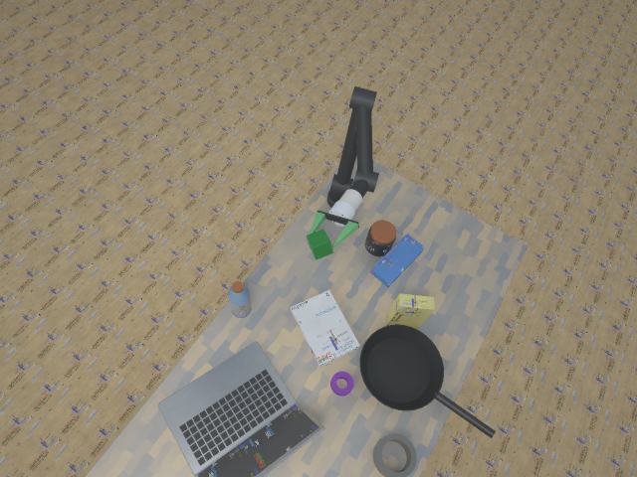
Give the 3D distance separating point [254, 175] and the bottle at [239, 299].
Approx. 1.48m

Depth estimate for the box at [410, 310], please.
Approx. 1.25m

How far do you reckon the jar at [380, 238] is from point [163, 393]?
Approx. 0.76m

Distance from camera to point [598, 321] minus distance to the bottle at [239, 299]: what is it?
Approx. 1.13m

